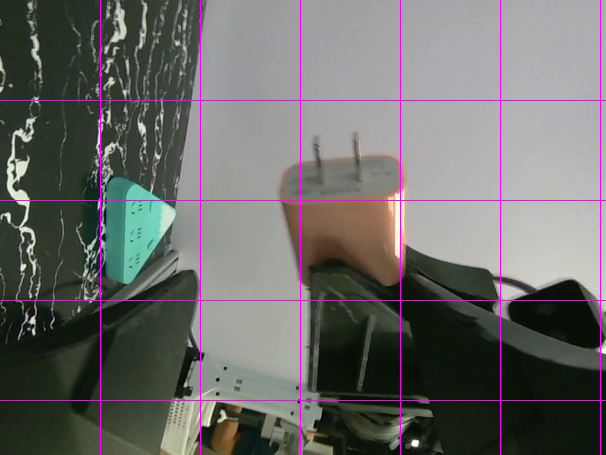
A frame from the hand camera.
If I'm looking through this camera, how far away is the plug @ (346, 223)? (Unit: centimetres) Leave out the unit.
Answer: 12.3
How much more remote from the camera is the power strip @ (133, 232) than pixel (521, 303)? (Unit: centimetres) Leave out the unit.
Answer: 27.7
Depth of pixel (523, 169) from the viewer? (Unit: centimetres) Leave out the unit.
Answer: 71.9
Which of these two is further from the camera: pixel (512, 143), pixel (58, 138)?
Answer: pixel (512, 143)
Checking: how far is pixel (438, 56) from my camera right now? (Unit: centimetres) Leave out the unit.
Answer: 67.7
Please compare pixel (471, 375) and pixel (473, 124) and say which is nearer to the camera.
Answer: pixel (471, 375)
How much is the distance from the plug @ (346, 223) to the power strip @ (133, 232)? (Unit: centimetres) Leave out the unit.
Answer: 44.6
